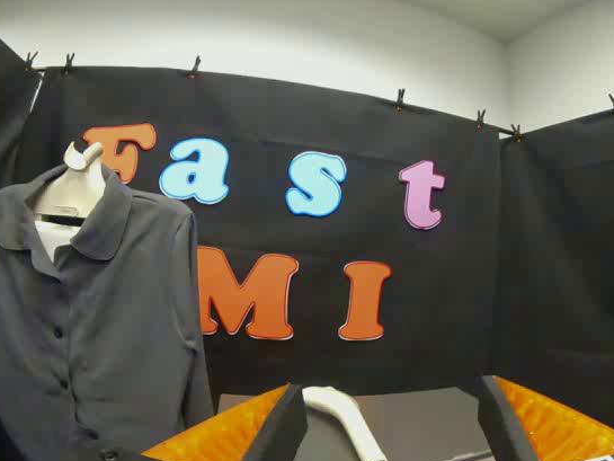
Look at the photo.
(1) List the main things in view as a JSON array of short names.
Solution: ["dark grey shirt", "white hanger", "black cloth backdrop", "black clips", "colourful cut-out letters", "curved white object", "gripper fingers with orange pads", "white wall"]
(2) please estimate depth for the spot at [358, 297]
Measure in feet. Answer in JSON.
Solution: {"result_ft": 4}
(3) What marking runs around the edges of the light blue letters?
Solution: The light blue letters have a darker blue outline around their edges.
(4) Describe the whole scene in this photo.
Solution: A dark grey collared shirt hangs on a white hanger at the left, in front of black cloth held up by small black clips. Colourful cut-out letters on the cloth include the word "Fast" with "MI" below it. Two gripper fingers with orange pads reach in from the bottom, with a curved white object between them.
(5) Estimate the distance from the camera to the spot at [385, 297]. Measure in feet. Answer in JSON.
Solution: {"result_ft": 4}
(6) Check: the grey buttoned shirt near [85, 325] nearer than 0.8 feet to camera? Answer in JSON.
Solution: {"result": false}
